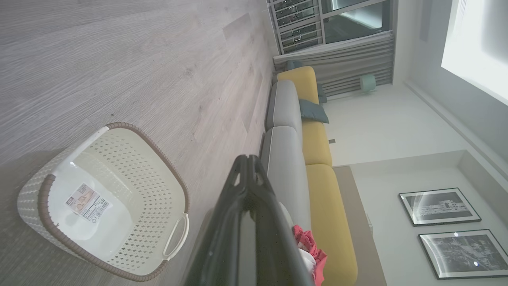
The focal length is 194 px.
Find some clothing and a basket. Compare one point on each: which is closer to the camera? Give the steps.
Clothing: pixel (307, 244), depth ≈ 72.8 cm
Basket: pixel (137, 171), depth ≈ 49.2 cm
Comparison: 49.2 < 72.8
Answer: basket
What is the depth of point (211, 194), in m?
0.92
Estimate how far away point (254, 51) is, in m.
2.44
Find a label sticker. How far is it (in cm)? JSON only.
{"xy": [86, 203], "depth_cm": 41.8}
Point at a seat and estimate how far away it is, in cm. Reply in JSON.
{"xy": [283, 167], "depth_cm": 155.5}
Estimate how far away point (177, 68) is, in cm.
85.0
